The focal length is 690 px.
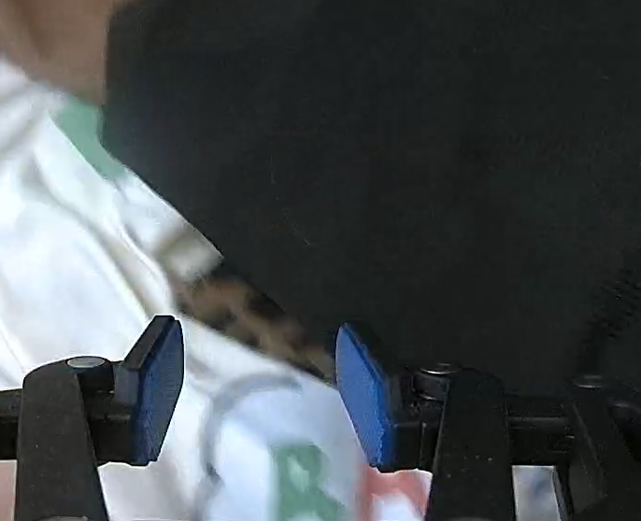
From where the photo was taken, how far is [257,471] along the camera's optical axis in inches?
9.98

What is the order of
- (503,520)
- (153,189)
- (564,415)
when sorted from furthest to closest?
(153,189) → (564,415) → (503,520)

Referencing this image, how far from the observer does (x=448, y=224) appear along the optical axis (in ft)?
0.80

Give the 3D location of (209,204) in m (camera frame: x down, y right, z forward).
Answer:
(-0.022, -0.044, 0.270)

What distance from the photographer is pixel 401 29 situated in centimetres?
25.3

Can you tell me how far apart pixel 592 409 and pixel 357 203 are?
0.17 meters

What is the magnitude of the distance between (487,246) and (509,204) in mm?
17

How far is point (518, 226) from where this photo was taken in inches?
9.32

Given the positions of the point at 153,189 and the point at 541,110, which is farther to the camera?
the point at 153,189

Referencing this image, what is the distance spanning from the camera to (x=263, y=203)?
262mm

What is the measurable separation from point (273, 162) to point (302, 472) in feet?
0.39

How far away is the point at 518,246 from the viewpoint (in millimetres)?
236

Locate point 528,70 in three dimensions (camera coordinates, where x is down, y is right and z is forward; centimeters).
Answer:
(-6.9, 7.9, 24.4)

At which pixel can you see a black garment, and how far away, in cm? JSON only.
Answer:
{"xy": [467, 23], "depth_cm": 25.0}

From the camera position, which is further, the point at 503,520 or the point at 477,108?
the point at 477,108

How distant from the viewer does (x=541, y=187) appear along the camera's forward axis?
0.776ft

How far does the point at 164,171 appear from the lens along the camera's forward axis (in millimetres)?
277

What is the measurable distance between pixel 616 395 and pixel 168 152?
0.726 feet
